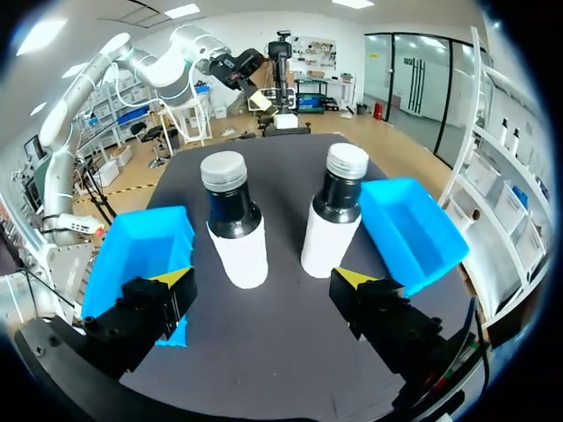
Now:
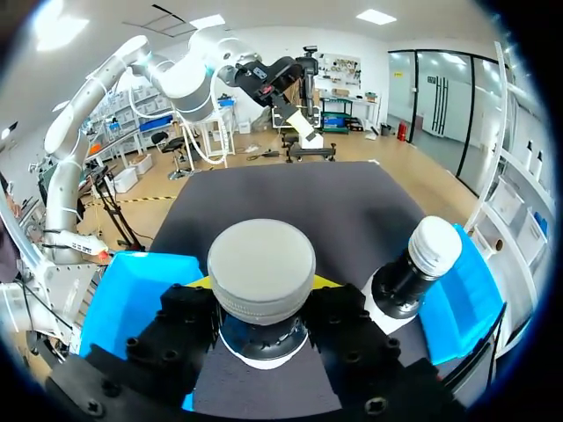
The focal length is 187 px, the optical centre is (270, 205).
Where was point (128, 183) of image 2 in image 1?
[110, 176]
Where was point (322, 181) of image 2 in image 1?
[289, 151]
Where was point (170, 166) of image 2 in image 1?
[149, 155]
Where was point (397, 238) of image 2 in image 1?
hidden
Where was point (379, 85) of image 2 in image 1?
[355, 66]
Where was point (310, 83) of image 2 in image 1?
[284, 66]
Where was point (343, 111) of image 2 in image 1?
[318, 91]
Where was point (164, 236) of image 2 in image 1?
[154, 205]
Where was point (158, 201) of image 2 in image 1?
[141, 190]
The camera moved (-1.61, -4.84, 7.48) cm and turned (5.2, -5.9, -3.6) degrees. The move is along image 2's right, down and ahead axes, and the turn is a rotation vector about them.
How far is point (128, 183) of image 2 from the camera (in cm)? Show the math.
In image 1: (110, 176)
Lens distortion: too large to triangulate
Depth ≈ 208.0 cm
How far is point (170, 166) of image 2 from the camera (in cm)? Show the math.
In image 1: (149, 155)
Lens distortion: too large to triangulate
Depth ≈ 257.3 cm
